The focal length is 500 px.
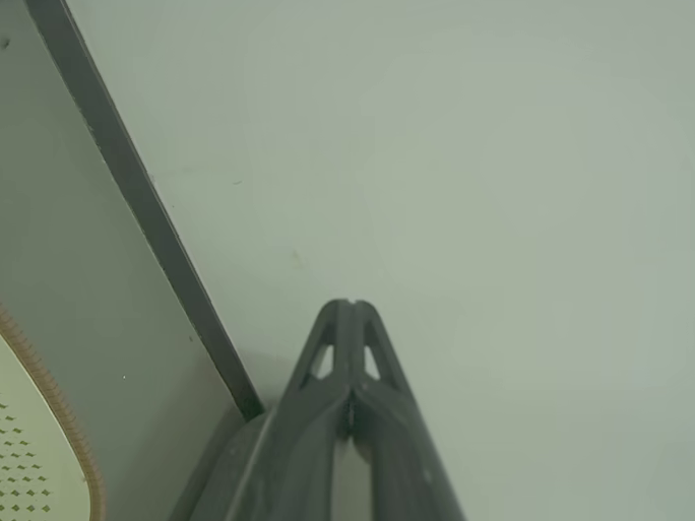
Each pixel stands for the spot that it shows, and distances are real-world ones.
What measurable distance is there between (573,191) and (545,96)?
8.2 cm

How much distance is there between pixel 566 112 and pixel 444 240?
0.15 metres

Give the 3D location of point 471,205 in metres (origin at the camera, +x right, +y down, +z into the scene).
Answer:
(0.112, -0.049, 0.455)

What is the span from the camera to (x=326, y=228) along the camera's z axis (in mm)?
513

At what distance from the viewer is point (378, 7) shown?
0.41m

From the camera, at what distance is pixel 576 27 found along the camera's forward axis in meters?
0.37

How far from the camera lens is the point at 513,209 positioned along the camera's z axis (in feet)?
1.46

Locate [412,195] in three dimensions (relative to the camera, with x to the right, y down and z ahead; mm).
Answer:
(60, -60, 469)

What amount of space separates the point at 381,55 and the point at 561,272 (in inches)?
9.87

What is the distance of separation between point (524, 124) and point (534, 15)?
7.8 centimetres

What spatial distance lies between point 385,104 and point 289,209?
0.15 meters

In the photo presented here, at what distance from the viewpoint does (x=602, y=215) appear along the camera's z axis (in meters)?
0.43

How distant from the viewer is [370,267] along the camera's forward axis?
51.8 cm

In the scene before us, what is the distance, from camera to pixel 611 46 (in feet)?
1.22

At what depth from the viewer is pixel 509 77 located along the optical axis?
0.40 metres

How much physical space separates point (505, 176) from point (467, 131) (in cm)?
5.0

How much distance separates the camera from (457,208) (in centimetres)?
46.2

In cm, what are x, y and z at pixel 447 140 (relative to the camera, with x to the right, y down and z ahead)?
(8.6, -10.3, 43.7)
